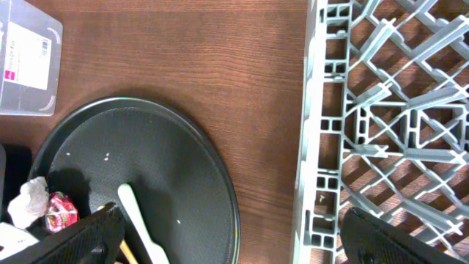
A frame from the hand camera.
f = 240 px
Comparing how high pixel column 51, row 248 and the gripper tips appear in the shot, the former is lower.
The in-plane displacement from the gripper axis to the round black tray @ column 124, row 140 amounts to 6.6 inches to the left and 3.6 inches down.
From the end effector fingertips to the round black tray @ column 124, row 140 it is 12.4 inches.
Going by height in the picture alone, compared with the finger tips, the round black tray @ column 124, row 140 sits higher.
